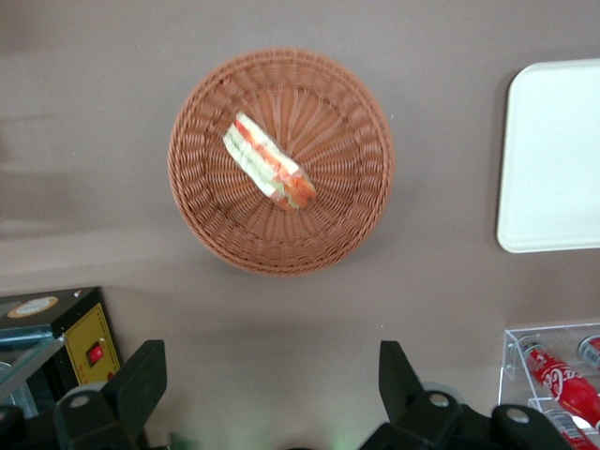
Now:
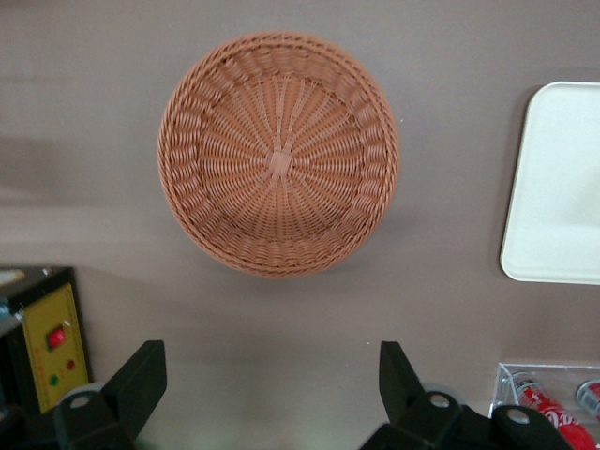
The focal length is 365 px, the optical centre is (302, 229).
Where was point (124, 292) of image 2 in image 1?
[150, 304]
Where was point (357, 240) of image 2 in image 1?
[363, 233]
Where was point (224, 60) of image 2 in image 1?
[221, 81]
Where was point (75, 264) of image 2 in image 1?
[101, 284]
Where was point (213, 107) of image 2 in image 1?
[214, 124]
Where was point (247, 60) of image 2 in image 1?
[242, 78]
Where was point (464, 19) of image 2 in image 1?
[441, 14]
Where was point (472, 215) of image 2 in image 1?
[467, 196]
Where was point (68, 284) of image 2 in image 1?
[99, 304]
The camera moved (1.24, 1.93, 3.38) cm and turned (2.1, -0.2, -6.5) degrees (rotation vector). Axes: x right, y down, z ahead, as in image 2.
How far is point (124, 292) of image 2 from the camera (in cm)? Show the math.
In image 1: (150, 304)
Lens distortion: small
Without the rotation = (150, 304) rotated by (-2.1, 0.2, 6.5) degrees = (142, 300)
Disparity in x = 142 - 124 = 18 px
Pixels from centre = 142 - 302 = -160 px
Depth = (focal length * move right - pixels from centre * move ahead) / disparity = (365 * 1.24 - (-160) * 3.38) / 18 = (452.6 - (-540.8)) / 18 = 993.4 / 18 = 55.2 cm
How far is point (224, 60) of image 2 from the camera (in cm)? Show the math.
In image 1: (221, 81)
Lens distortion: small
Without the rotation = (221, 81) rotated by (-2.1, 0.2, 6.5) degrees = (240, 88)
Disparity in y = 88 - 60 = 28 px
Pixels from centre = 88 - 229 = -141 px
Depth = (focal length * move down - pixels from centre * move ahead) / disparity = (365 * 1.93 - (-141) * 3.38) / 28 = (704.45 - (-476.58)) / 28 = 1181.03 / 28 = 42.2 cm
